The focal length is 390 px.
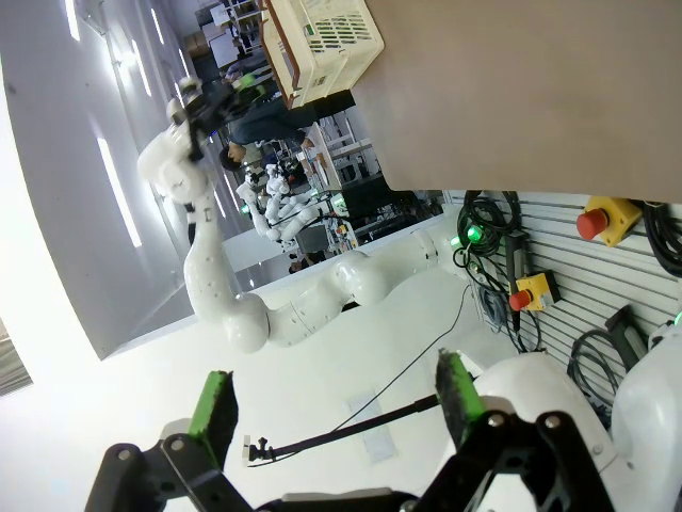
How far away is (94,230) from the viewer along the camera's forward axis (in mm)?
2537

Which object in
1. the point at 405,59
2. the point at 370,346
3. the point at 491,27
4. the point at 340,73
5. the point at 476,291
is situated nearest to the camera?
the point at 491,27

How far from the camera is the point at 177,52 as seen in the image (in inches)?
245.45

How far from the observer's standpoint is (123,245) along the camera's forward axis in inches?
117.14

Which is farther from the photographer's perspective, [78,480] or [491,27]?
[78,480]

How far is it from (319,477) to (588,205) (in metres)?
2.412

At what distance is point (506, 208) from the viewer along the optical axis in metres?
0.828

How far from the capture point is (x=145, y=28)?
4.921m

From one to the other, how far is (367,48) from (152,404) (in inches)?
91.73

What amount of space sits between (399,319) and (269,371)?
763 millimetres

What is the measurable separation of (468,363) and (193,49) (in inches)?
301.33

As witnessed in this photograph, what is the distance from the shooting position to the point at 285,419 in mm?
2065

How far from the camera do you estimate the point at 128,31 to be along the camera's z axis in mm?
4230

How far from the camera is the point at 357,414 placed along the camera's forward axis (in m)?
2.069

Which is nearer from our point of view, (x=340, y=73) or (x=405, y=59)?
(x=405, y=59)

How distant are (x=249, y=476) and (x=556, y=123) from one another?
2497mm

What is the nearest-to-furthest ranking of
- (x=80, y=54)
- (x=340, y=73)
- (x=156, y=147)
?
(x=156, y=147)
(x=340, y=73)
(x=80, y=54)

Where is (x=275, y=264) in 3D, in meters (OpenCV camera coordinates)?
(-1.198, -0.013, 7.005)

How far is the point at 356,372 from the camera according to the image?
6.774ft

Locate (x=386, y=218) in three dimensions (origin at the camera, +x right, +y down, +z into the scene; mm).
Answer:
(432, -438, 3562)

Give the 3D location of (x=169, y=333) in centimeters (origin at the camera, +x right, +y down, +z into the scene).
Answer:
(-98.2, 39.5, 203.7)

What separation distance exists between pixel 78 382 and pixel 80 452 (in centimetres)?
68.6

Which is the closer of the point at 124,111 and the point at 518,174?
the point at 518,174
